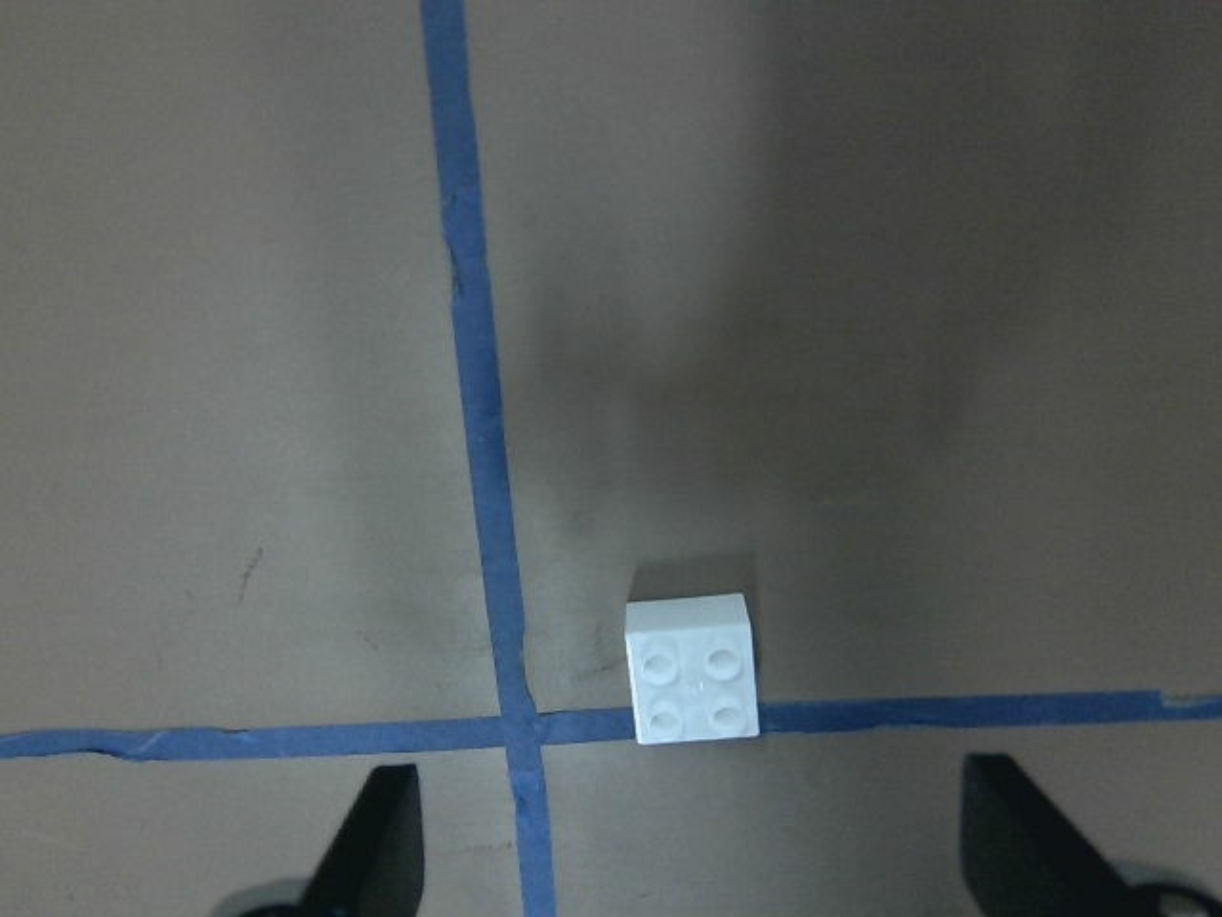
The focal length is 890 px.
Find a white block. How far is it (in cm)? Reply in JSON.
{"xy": [690, 644], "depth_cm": 22.2}
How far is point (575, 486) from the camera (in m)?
0.23
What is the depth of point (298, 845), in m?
0.27
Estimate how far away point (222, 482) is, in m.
0.24
